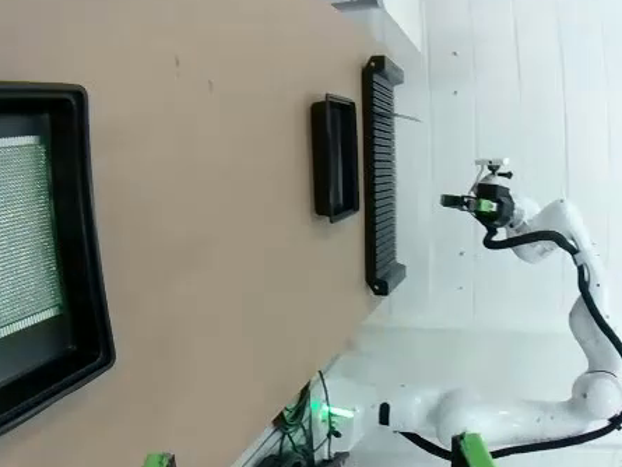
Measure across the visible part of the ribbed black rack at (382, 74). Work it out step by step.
Physical span ≈ 47.8 cm
Edges: (382, 56), (384, 295)
Span in pixels = √((384 - 382)² + (295 - 56)²) = 239 px
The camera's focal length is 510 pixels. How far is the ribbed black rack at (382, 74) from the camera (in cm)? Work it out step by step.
Depth = focal length · physical span / span in pixels = 510 · 47.8 / 239 = 102.0 cm
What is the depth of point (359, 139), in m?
0.928
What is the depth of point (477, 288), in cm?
214.3
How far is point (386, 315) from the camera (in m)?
2.321
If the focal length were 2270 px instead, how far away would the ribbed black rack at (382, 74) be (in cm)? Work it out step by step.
Depth = focal length · physical span / span in pixels = 2270 · 47.8 / 239 = 454.0 cm
